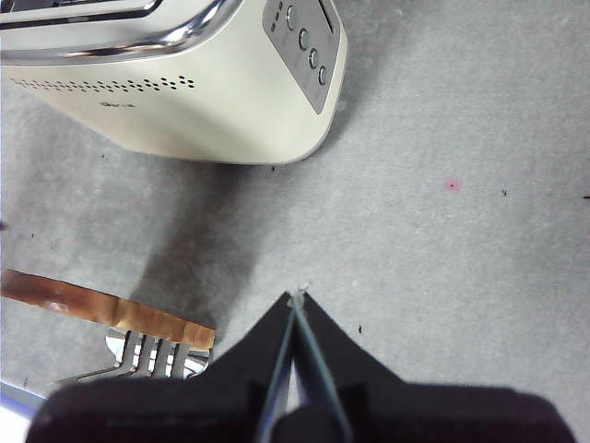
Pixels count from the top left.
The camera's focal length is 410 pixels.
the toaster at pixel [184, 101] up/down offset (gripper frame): up 4.7 centimetres
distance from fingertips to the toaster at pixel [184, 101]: 18.7 centimetres
